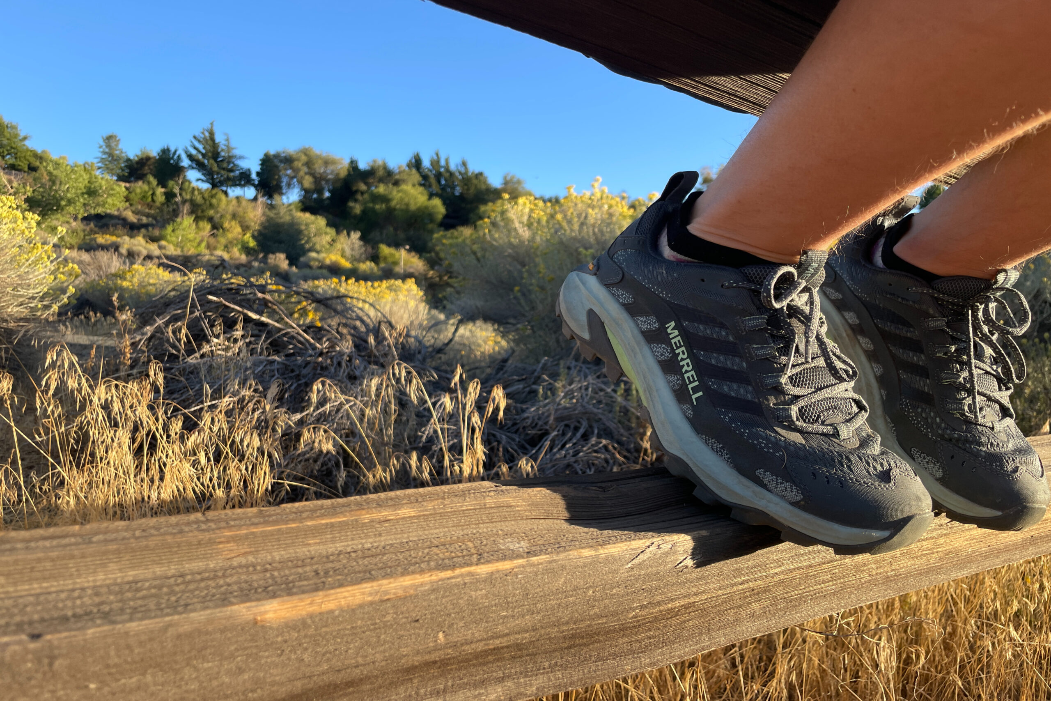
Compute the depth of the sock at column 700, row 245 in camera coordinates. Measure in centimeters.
about 44.2 centimeters
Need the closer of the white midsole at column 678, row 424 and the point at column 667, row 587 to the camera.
the point at column 667, row 587
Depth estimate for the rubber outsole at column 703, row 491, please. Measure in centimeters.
about 42.7 centimeters
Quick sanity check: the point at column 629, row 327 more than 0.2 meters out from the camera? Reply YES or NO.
YES
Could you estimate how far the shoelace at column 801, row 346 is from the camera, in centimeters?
about 42.2 centimeters
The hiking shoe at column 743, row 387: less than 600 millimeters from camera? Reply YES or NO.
YES
